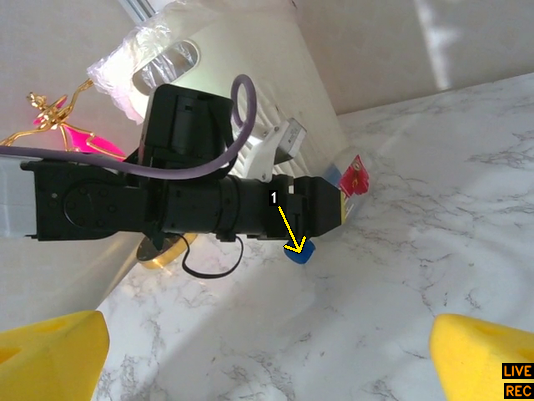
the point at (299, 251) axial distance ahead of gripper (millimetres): 224
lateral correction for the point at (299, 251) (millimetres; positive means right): +31
